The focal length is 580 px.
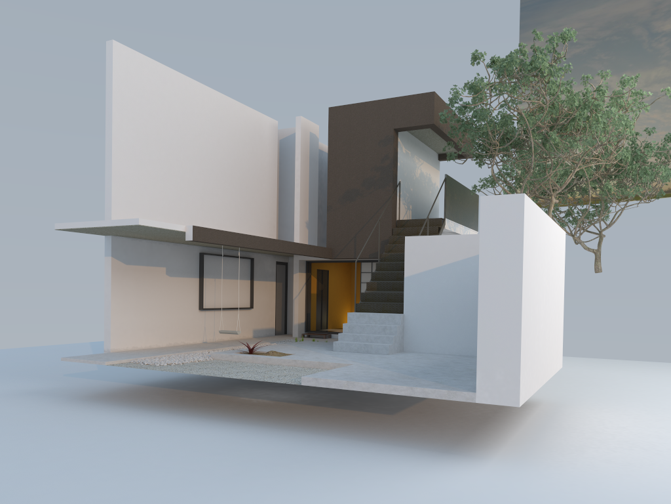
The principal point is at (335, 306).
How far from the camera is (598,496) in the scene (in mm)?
5442

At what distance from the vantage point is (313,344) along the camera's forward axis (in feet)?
40.9

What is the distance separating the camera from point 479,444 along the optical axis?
7.27m

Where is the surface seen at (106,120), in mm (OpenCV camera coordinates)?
(-4284, -3481, 10822)

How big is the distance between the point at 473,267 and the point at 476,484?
5.64 metres

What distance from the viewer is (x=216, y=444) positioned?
707 centimetres

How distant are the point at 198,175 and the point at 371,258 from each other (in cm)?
444

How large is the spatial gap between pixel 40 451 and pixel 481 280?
5.43 m

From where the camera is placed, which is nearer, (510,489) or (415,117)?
(510,489)

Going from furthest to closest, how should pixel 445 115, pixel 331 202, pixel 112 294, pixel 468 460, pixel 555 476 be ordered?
pixel 331 202
pixel 445 115
pixel 112 294
pixel 468 460
pixel 555 476

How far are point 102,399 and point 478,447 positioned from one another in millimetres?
6352

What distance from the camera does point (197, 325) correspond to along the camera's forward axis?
42.6ft

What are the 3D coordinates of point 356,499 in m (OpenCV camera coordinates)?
(0.19, 1.75, 5.27)

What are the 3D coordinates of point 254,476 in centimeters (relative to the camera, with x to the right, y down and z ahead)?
(-82, 172, 586)

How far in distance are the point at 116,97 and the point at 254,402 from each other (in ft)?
20.5

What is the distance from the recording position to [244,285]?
14485 mm

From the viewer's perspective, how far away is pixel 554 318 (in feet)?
29.5

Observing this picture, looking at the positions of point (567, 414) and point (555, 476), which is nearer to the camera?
point (555, 476)

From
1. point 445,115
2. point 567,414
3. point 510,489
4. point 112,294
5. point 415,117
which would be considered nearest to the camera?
point 510,489

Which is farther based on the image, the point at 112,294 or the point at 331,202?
the point at 331,202

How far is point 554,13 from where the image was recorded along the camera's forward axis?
23335 millimetres

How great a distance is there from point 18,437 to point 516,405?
607 cm

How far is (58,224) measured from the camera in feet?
32.4
